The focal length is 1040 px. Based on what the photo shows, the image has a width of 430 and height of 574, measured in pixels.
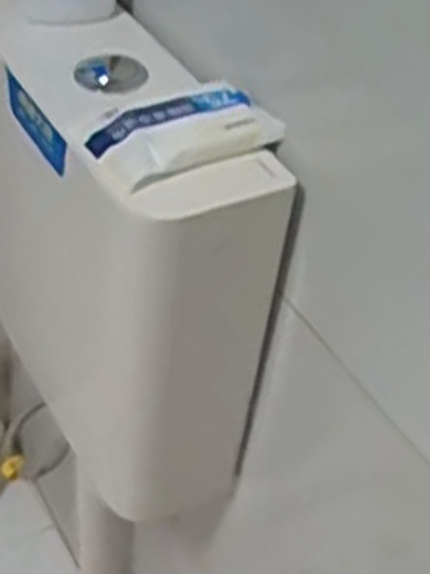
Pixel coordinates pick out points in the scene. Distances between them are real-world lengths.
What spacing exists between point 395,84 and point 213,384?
0.899 ft

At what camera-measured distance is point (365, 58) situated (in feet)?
2.605

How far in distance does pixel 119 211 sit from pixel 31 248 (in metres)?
0.179

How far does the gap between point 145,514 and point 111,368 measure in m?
0.190

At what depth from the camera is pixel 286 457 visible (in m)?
0.942

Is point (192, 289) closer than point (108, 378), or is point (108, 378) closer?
point (192, 289)

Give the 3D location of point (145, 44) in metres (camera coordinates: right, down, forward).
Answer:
(-0.060, -0.208, 0.882)

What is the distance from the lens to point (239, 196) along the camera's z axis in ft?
2.312

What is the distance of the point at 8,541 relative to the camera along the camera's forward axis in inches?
61.58

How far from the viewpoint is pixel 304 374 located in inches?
34.10

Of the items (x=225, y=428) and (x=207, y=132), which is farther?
(x=225, y=428)

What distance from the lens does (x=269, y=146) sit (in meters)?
0.741

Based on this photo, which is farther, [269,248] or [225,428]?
[225,428]

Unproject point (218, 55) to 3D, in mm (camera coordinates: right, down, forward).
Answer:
(3, -192, 854)

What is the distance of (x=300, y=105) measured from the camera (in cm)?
80.4

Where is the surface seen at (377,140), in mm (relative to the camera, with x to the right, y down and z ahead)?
(126, -114, 816)

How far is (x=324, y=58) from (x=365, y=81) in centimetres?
3.6

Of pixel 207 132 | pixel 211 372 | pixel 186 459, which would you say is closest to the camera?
pixel 207 132

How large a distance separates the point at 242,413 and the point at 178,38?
0.320 metres

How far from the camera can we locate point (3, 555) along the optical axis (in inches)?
61.46

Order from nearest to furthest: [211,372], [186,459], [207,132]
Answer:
[207,132], [211,372], [186,459]

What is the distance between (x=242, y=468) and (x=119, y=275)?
11.14 inches

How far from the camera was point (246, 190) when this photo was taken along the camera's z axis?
0.707m
